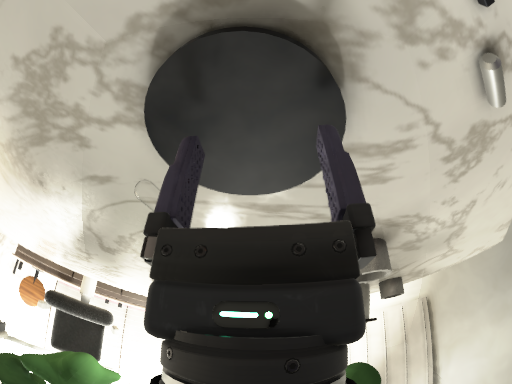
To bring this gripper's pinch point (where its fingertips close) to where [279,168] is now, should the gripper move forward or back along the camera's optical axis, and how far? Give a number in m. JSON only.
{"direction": "forward", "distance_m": 0.054}

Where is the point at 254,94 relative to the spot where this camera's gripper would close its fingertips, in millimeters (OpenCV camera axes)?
(-2, -29, 0)

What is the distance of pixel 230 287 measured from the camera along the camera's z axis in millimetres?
61

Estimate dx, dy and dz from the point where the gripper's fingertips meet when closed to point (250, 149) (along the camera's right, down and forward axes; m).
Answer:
(-0.005, -0.001, 0.036)

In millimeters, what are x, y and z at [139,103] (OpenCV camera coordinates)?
(-97, -74, 158)

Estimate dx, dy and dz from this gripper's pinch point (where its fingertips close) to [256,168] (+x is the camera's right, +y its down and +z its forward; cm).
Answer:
(-0.1, 1.1, 5.4)

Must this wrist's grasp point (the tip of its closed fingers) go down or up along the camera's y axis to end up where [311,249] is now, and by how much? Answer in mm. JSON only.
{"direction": "down", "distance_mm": 48}

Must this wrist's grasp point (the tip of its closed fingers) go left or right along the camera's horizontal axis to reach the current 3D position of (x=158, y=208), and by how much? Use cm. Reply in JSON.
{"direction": "left", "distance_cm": 4.6}

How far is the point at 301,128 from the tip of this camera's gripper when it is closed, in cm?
3.8

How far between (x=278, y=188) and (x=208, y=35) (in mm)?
143

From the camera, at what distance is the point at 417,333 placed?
1.539 metres

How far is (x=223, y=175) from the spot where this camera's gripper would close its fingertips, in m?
0.072

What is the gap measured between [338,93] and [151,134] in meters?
0.138

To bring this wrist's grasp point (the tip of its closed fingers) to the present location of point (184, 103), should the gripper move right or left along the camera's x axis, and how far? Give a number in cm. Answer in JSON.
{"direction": "left", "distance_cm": 4.8}

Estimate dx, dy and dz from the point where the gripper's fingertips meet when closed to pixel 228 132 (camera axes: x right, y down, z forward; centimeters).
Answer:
(-2.0, -1.1, 2.3)

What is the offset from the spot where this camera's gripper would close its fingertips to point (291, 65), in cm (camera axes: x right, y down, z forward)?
(1.9, -4.1, -1.5)

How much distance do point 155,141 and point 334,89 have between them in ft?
0.449

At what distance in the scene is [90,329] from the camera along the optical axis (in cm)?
173.7

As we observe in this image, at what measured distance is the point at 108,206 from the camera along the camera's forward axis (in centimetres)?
29.8

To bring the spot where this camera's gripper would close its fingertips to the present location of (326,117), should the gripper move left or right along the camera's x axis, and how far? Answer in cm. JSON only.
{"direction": "right", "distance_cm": 4.6}
